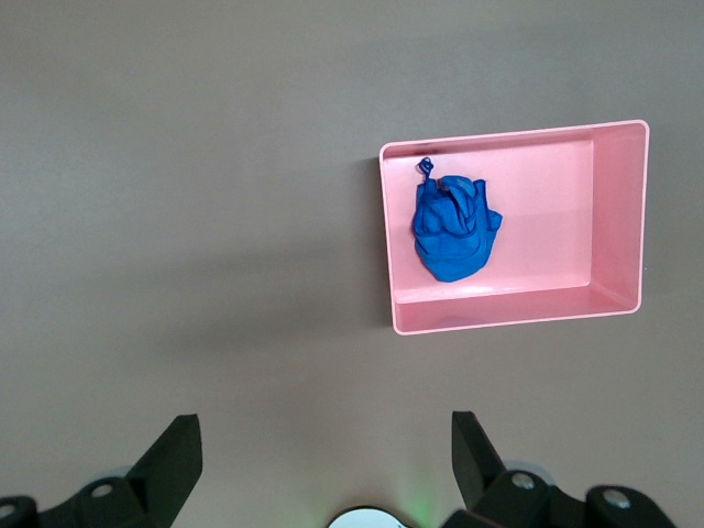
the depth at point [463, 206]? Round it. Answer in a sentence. Point [463, 206] sits 58 centimeters from the camera.
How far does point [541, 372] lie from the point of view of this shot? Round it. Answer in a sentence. From where the picture was taken, point [541, 372] is about 67 centimeters away.
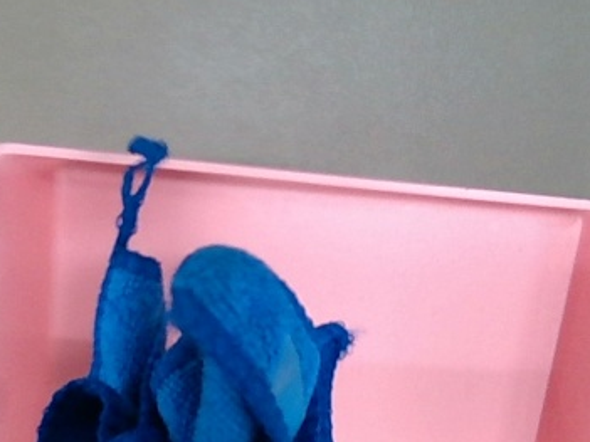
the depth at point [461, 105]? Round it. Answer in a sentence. Point [461, 105] sits 37 centimeters from the camera.
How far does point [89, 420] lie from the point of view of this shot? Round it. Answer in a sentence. From where the picture was taken, point [89, 420] is about 16 centimeters away.
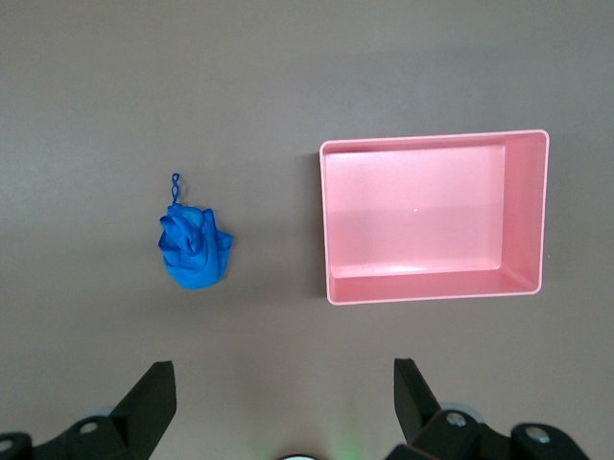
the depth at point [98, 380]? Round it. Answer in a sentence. Point [98, 380] sits 69 centimeters from the camera.
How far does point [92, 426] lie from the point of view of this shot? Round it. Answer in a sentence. From where the picture was taken, point [92, 426] is about 10 centimeters away.
